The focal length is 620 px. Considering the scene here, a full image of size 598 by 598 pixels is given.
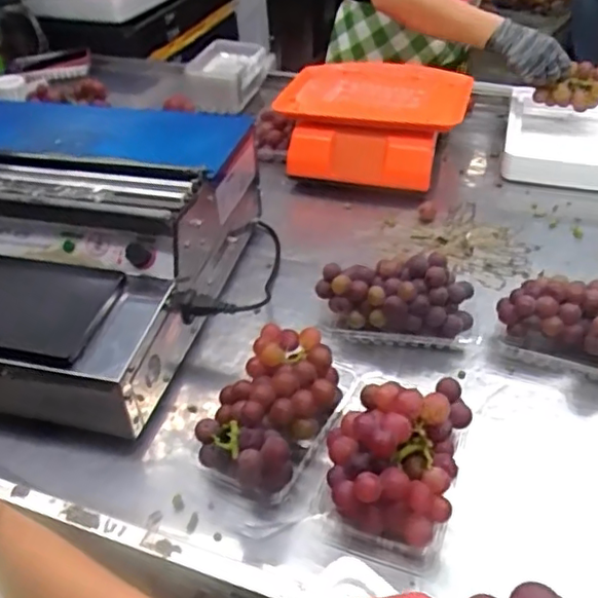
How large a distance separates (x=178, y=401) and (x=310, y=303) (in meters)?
0.227

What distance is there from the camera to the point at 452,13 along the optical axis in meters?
1.139

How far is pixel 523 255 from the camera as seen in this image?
893 mm

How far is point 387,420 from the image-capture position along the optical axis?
545 mm

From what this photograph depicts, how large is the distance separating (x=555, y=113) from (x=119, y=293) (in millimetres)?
930

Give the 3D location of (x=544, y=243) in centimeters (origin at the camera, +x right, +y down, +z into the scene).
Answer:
(36.4, -8.3, 92.3)

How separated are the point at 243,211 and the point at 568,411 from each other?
1.769 ft

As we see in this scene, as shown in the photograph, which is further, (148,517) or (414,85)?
(414,85)

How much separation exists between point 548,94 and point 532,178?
223 mm

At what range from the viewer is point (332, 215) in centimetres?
107.8

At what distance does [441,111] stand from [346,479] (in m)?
0.710

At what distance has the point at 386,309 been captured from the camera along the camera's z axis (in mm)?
735

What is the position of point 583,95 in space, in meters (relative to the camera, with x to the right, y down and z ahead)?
(0.524, -0.376, 1.147)

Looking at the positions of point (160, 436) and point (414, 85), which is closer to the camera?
point (160, 436)

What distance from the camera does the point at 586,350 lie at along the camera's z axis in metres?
0.674

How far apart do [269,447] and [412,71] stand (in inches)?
33.01

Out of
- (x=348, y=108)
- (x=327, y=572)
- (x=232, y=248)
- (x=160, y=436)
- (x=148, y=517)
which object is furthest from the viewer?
(x=348, y=108)

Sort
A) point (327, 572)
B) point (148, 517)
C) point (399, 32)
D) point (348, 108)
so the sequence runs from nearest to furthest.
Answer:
point (327, 572)
point (148, 517)
point (348, 108)
point (399, 32)

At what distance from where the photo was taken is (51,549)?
35.4 centimetres

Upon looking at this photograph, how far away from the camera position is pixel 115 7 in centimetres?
175.5

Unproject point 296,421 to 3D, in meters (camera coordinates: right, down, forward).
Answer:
(-0.003, 0.120, 0.609)

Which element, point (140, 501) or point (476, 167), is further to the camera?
point (476, 167)

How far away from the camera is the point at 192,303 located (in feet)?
2.388
